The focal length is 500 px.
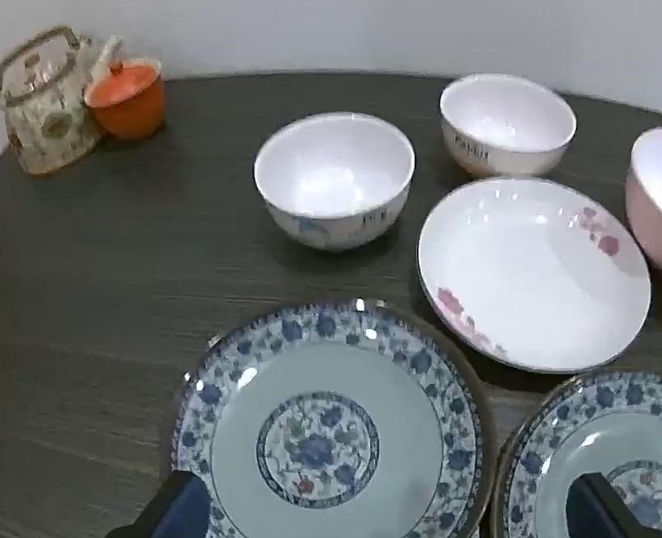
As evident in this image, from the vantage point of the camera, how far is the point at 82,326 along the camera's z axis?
404mm

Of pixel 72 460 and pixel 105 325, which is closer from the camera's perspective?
pixel 72 460

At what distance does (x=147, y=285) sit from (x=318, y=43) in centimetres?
35.8

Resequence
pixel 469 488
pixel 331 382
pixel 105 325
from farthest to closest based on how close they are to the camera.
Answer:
pixel 105 325 > pixel 331 382 > pixel 469 488

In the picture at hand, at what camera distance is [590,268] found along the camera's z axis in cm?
34.3

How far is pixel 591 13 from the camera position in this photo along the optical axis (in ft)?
1.517

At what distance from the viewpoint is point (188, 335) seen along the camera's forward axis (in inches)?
14.90

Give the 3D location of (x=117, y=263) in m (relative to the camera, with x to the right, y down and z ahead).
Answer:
(-0.199, -0.010, 0.440)

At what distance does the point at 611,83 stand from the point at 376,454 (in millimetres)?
522

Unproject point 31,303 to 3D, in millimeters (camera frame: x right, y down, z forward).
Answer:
(-296, 24, 434)

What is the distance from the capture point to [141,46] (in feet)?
1.985

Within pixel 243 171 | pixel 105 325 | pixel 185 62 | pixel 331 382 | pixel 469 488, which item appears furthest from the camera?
pixel 185 62

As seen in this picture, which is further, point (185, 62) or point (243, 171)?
point (185, 62)

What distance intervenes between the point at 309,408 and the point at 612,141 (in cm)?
41.4

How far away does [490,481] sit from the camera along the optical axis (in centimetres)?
25.5

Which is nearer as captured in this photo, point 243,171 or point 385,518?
point 385,518

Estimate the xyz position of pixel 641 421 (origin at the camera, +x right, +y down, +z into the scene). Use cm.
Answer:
(19.8, 9.4, 26.9)

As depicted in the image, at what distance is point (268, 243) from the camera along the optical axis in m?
0.418

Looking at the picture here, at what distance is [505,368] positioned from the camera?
314mm

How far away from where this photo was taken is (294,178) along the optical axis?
1.396ft

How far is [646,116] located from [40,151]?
28.42 inches

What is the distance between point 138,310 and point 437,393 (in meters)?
0.253

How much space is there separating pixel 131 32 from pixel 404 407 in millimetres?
589
